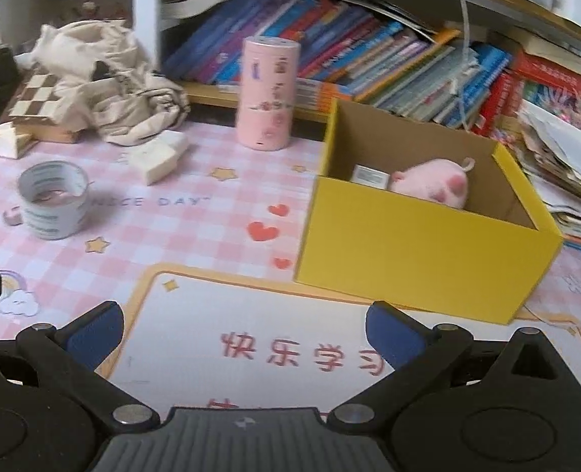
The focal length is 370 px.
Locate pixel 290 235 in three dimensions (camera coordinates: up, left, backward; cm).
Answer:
(0.0, 0.0, -42.2)

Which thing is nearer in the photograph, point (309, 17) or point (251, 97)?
point (251, 97)

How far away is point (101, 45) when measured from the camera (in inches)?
20.65

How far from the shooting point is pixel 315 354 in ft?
1.001

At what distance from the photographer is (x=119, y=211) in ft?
1.332

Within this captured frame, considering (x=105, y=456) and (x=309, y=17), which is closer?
(x=105, y=456)

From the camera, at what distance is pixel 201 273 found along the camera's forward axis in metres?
0.355

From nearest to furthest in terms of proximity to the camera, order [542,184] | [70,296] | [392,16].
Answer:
[70,296] < [542,184] < [392,16]

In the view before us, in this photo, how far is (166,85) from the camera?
0.554 metres

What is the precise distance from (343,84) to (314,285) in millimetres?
441

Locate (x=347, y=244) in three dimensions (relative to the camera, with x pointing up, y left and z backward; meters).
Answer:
(-0.008, -0.049, -0.325)

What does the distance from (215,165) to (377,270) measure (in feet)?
0.937

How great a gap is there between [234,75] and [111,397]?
682mm

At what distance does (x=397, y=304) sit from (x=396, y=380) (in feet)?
0.993

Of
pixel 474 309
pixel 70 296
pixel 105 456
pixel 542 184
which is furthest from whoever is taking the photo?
pixel 542 184

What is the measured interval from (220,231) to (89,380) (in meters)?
0.348

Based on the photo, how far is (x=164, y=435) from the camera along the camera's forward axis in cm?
5.1

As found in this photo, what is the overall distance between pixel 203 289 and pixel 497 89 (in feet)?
2.146

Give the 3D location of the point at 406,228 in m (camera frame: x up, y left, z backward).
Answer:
(0.005, -0.097, -0.305)

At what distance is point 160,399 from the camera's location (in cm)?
24.8

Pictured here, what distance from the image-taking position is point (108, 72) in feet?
1.630

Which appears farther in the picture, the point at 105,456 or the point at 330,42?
the point at 330,42

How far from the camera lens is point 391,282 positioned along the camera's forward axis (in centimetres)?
34.2
